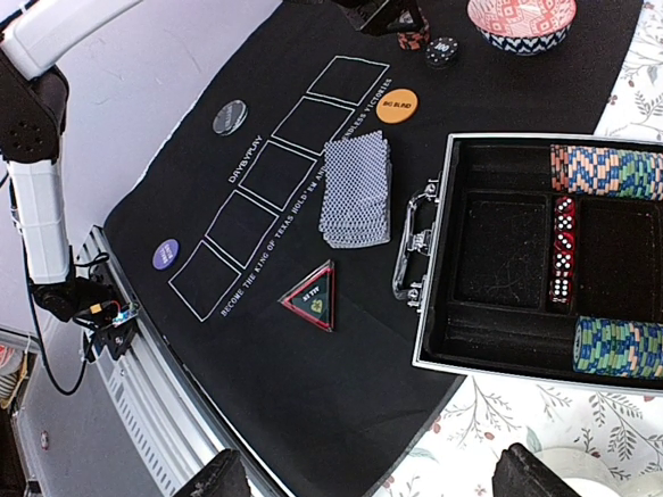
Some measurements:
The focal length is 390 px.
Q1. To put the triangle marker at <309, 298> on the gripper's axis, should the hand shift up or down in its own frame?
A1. You'd move down.

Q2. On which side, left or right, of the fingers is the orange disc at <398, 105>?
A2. Hmm, right.

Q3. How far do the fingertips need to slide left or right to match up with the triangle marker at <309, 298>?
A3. Estimate: 5.4 centimetres to the left.

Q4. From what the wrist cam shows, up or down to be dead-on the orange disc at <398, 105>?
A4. Looks like up.

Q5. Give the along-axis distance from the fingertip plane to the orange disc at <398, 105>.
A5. About 38.0 centimetres along the axis.

